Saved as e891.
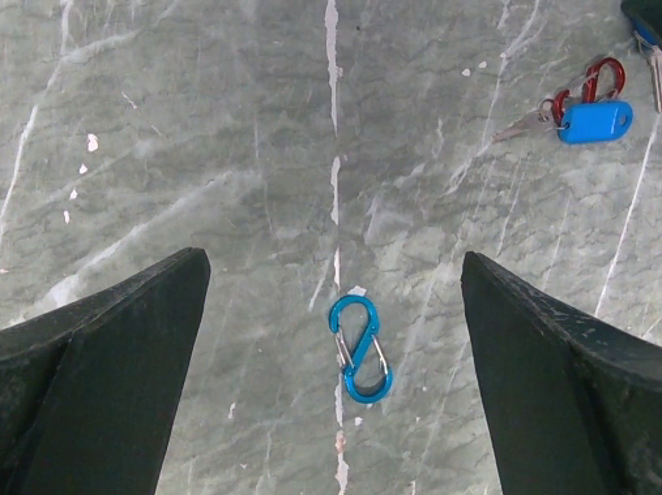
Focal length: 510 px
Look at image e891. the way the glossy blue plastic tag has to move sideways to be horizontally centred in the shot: left.
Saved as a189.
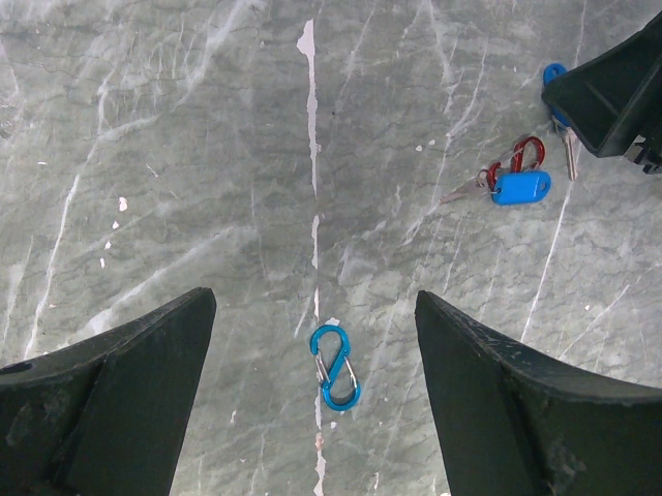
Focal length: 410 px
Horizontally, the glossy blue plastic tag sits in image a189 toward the right.
